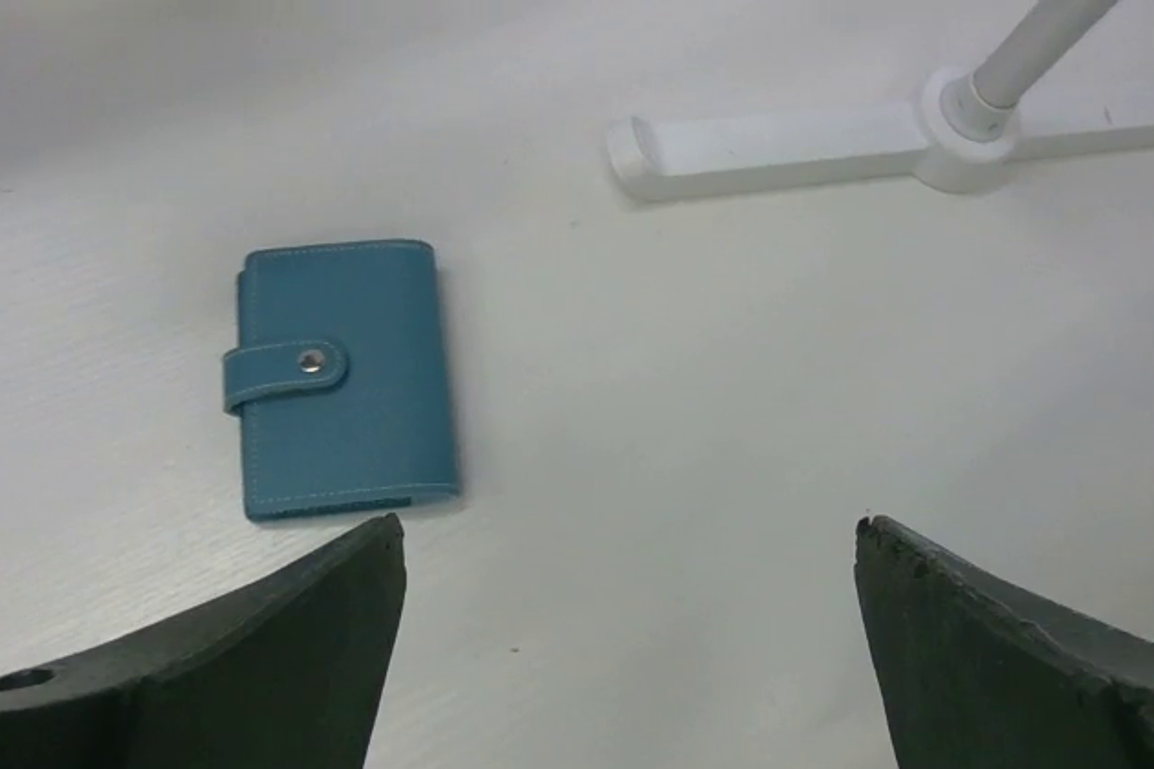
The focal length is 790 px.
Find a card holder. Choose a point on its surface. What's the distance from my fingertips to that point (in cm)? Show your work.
Where the fingertips would meet: at (626, 531), depth ≈ 15.0 cm
Card holder: at (334, 367), depth ≈ 29.0 cm
Ahead = object depth - fingertip depth = 29.0 - 15.0 = 14.0 cm
Right of the fingertips ≈ -10.9 cm
Down from the fingertips ≈ -4.4 cm
Distance = √(ahead² + right² + down²) = √(14.0² + (-10.9)² + (-4.4)²) = 18.3 cm
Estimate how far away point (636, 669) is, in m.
0.299
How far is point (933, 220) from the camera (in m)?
0.394
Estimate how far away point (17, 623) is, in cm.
26.4
